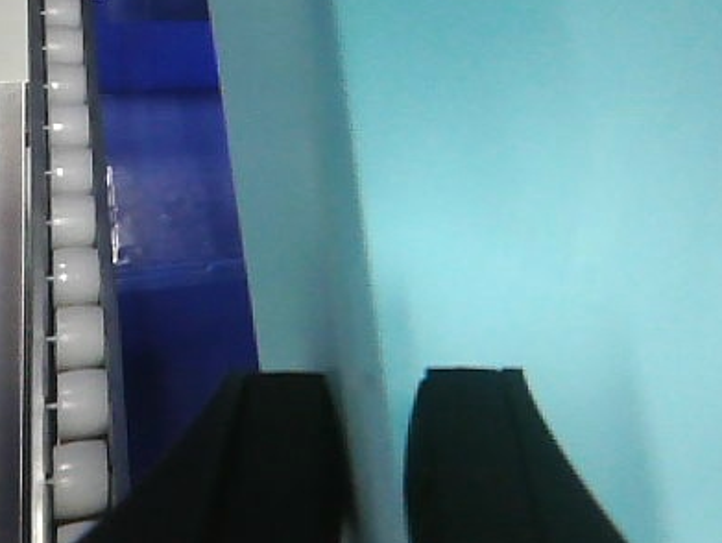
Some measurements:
does the point at (599, 359) sit closer to the lens than the point at (401, 427) does
Return a boolean.
=> False
I'd like to know the distance between the point at (185, 477) and the point at (108, 508). (in cm) Number only.
=> 34.5
Tell which is farther away: the point at (482, 191) or the point at (185, 477).
=> point at (482, 191)
What's the additional depth of the point at (108, 508) compared with the point at (521, 446)? (in cm) Number only.
=> 31.8
distance from camera to the point at (497, 12)? (in cm) Number only.
=> 22.3
Work out how far the point at (497, 12) is from the point at (401, 427). (in cm) Number only.
=> 14.9
